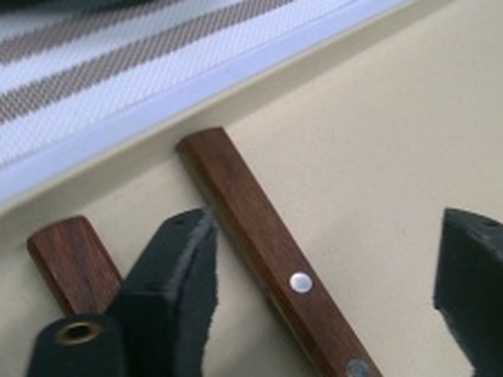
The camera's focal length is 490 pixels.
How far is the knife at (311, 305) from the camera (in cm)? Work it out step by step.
Real size ≈ 1.3 cm
Endpoints: (287, 322), (328, 295)
Size in the image = √((328 − 287)² + (322 − 295)²) = 49 px
Depth = focal length × real size / size in the image = 490 × 1.3 / 49 = 13.0 cm
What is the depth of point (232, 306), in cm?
13.9
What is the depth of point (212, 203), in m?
0.154
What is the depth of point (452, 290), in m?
0.096
